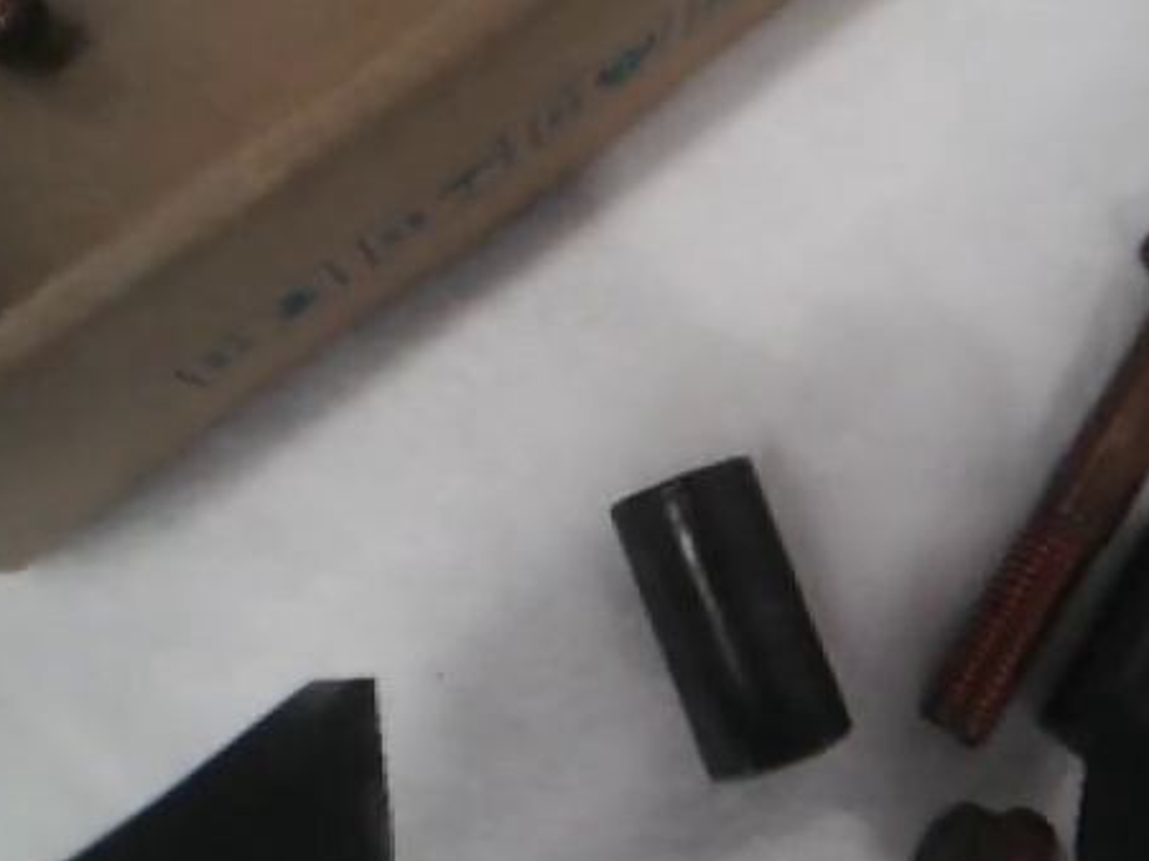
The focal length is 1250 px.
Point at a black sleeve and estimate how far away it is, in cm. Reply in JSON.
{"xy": [727, 617], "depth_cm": 12.7}
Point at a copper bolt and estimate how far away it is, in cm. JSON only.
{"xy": [1117, 459], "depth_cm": 13.9}
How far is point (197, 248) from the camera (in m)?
0.09
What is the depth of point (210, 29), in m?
0.14
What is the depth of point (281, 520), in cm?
13.8
